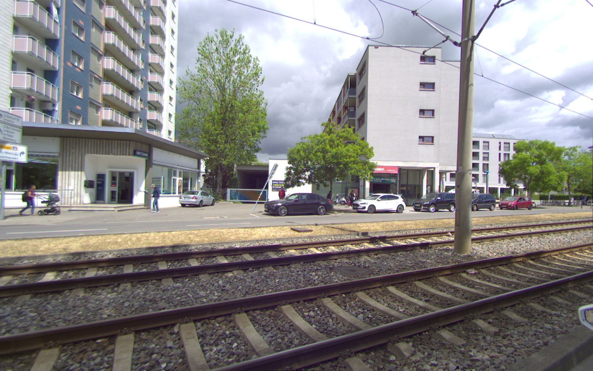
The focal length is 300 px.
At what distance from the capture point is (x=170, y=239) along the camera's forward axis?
8105 mm

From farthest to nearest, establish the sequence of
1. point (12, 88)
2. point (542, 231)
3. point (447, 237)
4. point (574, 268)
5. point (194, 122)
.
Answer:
1. point (194, 122)
2. point (12, 88)
3. point (542, 231)
4. point (447, 237)
5. point (574, 268)

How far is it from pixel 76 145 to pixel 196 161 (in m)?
11.8

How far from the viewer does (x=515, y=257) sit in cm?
728

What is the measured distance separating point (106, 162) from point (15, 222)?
362 inches

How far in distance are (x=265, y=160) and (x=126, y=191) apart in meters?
18.5

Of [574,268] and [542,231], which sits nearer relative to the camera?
[574,268]

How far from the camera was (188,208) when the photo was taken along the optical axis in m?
20.4

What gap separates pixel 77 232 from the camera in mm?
9062

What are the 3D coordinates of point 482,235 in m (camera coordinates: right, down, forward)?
(6.34, 1.57, 10.48)

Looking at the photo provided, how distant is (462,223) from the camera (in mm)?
7878

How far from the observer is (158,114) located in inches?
1844

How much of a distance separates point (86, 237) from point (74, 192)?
1417 centimetres

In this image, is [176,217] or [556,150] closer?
[176,217]

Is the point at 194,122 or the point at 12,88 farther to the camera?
the point at 194,122

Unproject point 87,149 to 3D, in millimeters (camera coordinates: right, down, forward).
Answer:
(-13422, -2335, 19302)

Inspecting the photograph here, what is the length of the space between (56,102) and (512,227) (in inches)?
1405

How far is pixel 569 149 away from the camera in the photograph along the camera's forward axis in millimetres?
41155

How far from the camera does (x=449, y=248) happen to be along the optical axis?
7.95 m

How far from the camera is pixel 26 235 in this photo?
27.2ft

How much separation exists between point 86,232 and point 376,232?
934cm

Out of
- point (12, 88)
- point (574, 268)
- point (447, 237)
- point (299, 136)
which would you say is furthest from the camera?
point (12, 88)

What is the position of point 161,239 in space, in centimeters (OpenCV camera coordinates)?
(-359, 130, 795)
